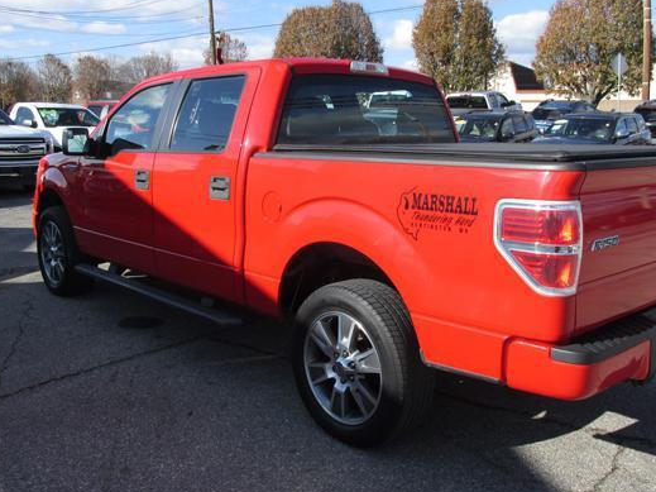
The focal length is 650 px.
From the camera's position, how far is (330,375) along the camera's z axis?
3.39 meters

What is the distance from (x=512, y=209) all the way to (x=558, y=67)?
44.5m

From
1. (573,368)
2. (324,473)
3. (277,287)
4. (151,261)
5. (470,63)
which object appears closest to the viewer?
(573,368)

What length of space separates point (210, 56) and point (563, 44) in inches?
907

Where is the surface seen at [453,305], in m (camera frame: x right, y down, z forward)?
(0.52, 0.25, 2.72)

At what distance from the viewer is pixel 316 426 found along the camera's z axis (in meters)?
3.51

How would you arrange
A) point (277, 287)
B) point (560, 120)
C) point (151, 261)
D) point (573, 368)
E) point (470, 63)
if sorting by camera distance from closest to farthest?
point (573, 368) → point (277, 287) → point (151, 261) → point (560, 120) → point (470, 63)

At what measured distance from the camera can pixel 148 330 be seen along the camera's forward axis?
5.12 m

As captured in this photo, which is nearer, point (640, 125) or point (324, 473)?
point (324, 473)

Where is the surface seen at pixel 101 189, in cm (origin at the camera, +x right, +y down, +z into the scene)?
(-174, -44, 509)

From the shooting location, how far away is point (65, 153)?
5.57m

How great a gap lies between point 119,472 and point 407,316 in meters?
1.52

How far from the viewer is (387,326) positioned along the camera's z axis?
297 centimetres

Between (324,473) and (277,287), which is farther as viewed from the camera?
(277,287)

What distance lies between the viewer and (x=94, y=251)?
17.5 feet

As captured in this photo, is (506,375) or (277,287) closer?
(506,375)

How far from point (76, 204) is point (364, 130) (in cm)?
271

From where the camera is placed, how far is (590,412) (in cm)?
364

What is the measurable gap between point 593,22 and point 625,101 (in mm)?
20257

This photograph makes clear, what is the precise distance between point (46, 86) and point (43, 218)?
7030cm

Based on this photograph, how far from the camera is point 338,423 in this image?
10.9ft

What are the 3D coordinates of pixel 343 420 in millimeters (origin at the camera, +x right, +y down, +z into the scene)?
(77, 875, 3303)

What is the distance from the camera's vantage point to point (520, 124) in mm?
15353
